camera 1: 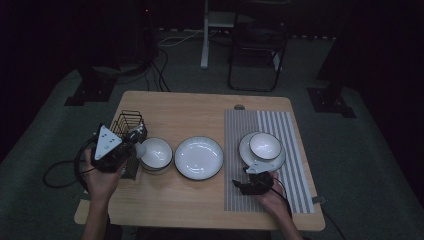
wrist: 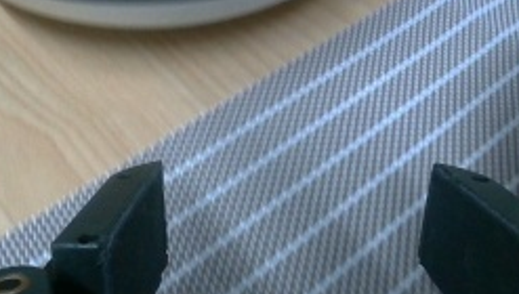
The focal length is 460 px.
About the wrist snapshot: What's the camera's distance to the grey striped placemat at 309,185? Roughly 0.130 meters
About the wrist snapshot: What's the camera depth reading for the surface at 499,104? Roughly 0.149 meters
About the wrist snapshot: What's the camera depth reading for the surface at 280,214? Roughly 0.125 meters
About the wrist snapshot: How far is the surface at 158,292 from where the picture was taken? Roughly 0.112 meters
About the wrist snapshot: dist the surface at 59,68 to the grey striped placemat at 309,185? Roughly 0.094 meters
